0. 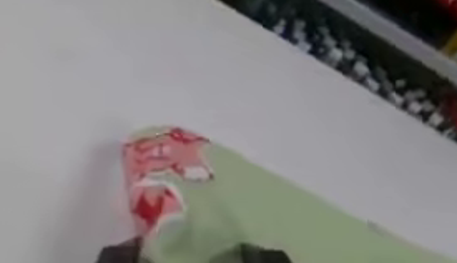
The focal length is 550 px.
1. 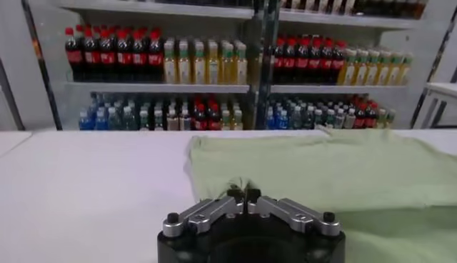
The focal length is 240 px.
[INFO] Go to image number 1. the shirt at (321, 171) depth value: 416 mm
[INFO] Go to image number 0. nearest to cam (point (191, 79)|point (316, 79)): point (191, 79)
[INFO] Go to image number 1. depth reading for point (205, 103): 1342 mm
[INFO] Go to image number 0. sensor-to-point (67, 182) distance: 248 mm
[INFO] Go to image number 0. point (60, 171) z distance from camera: 249 mm
